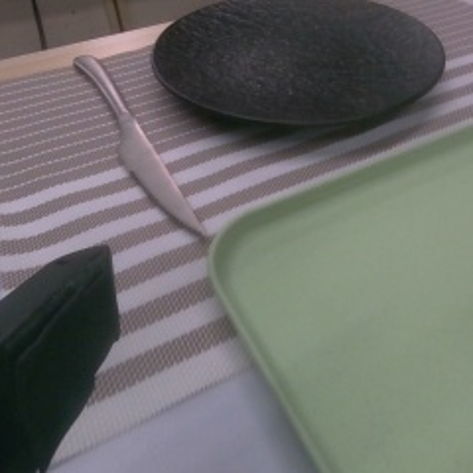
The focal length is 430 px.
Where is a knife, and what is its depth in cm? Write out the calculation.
Location: (140, 162)
Edges: (120, 160), (149, 142)
Size in pixels = √((149 - 120)² + (160 - 142)²) = 34 px
Actual size ≈ 2.0 cm
Distance from the camera = focal length × actual size / size in pixels = 430 × 2.0 / 34 = 25.3 cm
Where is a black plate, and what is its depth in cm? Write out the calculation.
Location: (278, 62)
Edges: (154, 62), (444, 62)
Size in pixels = 444 - 154 = 290 px
Actual size ≈ 19.7 cm
Distance from the camera = focal length × actual size / size in pixels = 430 × 19.7 / 290 = 29.2 cm
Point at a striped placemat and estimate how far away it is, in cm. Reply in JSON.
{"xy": [69, 202], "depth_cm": 23.3}
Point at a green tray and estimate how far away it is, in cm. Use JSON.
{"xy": [353, 269], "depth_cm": 19.8}
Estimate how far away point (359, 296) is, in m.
0.189
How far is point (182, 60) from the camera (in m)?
0.308
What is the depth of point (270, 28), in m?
0.349
